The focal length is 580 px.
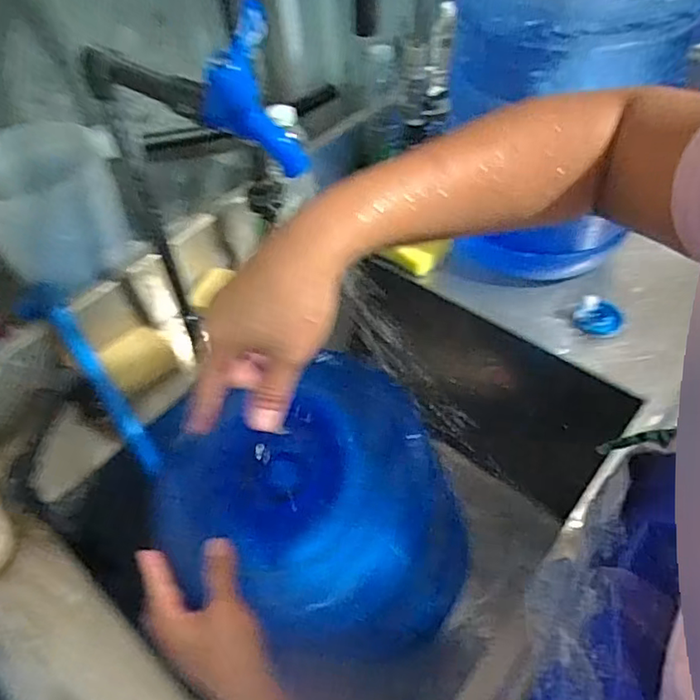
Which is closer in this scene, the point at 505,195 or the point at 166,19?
the point at 505,195

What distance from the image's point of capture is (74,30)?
66.5cm

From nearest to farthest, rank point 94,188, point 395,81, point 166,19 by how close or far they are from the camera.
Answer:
1. point 94,188
2. point 166,19
3. point 395,81

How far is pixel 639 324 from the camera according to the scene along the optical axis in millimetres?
721

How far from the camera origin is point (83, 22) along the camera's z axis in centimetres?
66.9

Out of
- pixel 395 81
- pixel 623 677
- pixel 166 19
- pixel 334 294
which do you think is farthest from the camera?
pixel 395 81

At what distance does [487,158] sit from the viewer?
34.0 centimetres

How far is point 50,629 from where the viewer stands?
55.4 cm

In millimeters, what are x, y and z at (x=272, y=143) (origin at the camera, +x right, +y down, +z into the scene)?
(-53, -142, 395)

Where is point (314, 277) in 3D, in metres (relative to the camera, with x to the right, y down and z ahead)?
(-0.019, -0.039, 0.306)

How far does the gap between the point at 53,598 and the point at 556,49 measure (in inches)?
28.92

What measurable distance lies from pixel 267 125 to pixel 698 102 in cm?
26.5

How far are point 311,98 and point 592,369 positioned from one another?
0.58 meters

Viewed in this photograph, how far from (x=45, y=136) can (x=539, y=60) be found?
537 millimetres

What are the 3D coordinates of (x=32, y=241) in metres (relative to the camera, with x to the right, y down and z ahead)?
(-0.344, -0.118, 0.627)

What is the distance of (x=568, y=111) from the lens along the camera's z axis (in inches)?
14.06

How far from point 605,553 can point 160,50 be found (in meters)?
0.76

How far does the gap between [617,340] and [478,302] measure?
17.3 centimetres

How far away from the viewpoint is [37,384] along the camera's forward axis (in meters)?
0.64

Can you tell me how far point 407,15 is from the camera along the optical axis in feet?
3.15

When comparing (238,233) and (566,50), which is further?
(238,233)

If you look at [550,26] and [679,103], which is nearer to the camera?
[679,103]

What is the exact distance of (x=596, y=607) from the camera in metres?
0.25
